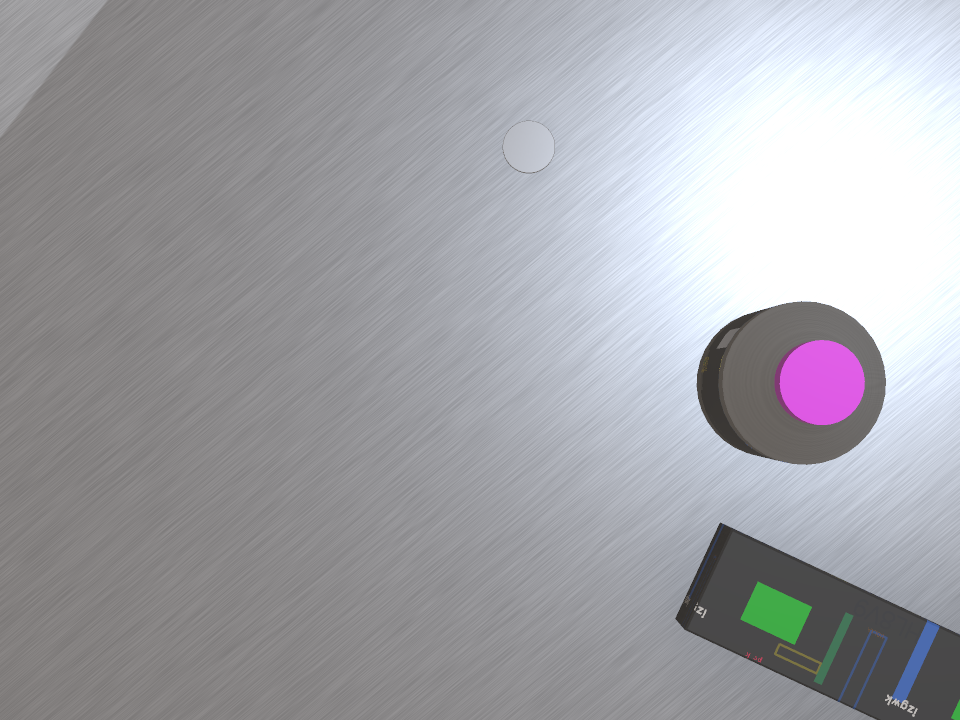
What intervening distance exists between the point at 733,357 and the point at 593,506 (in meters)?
0.119

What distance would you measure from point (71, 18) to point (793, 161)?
0.307 metres

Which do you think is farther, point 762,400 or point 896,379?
point 896,379

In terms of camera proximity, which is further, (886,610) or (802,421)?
(886,610)

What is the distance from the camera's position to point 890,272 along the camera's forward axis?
82.8cm

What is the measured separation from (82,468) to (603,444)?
0.217 m

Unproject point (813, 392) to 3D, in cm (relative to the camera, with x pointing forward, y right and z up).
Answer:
(70.0, 11.8, -1.1)

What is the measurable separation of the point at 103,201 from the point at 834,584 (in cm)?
33.8

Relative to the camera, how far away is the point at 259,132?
2.719 feet

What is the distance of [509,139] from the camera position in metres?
0.827

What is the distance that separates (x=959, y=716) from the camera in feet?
2.577

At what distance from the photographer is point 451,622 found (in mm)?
826

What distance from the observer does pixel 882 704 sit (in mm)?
785

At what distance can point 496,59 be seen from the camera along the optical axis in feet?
2.721

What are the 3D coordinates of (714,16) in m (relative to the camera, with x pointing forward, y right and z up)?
(0.830, 0.098, 0.143)

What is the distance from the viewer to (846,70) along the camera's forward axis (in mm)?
829
